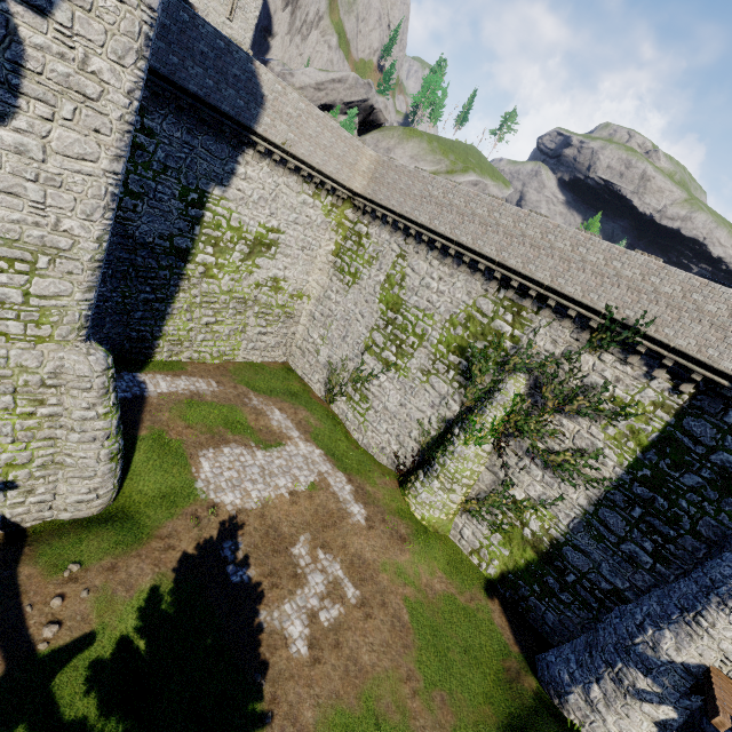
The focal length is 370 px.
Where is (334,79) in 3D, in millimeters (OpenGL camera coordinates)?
(-4576, 41685, -53250)

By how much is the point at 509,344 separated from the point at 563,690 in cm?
1407

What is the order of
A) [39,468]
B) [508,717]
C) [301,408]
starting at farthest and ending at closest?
[301,408], [508,717], [39,468]

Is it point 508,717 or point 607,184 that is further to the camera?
point 607,184

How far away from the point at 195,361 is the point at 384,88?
7443cm

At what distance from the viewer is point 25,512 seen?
37.3 feet

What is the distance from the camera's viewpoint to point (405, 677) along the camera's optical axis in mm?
13227

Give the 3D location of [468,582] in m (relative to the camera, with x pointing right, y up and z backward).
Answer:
(5.10, -10.81, -18.25)

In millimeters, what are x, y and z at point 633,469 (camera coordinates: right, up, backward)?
(11111, -4306, -15227)

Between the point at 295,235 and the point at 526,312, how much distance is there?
14.8 meters

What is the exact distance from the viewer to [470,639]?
15828 millimetres

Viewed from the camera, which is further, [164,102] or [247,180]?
[247,180]

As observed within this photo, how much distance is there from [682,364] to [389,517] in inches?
563

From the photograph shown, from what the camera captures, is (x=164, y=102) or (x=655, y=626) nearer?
(x=655, y=626)

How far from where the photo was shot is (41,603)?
971 centimetres

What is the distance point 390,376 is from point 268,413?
7.67 metres

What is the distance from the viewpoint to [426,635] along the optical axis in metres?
15.1

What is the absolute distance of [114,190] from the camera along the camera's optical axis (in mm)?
9539

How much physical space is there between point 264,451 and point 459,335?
12.0m

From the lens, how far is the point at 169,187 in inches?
687

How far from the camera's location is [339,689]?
11.9 meters

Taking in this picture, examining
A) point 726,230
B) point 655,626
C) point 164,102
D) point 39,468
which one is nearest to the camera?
point 39,468

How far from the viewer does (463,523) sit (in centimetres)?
1972
